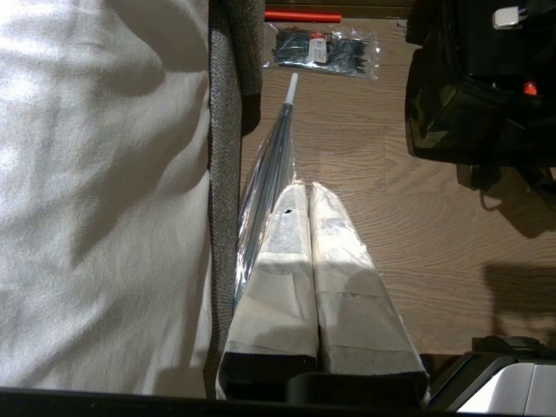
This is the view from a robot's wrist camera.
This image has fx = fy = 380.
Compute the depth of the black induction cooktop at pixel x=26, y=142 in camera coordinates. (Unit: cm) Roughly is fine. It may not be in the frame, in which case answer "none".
none
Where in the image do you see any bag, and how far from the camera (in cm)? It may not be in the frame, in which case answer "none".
x=445, y=128, 60 centimeters
